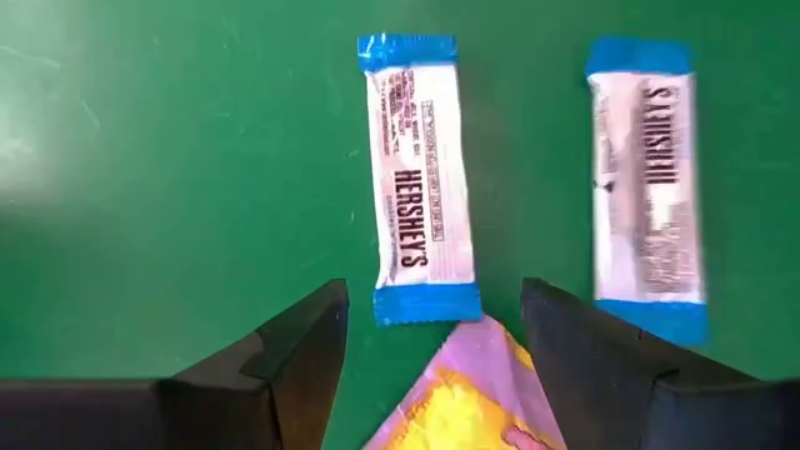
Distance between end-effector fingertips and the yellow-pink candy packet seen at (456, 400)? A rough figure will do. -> 0.04 meters
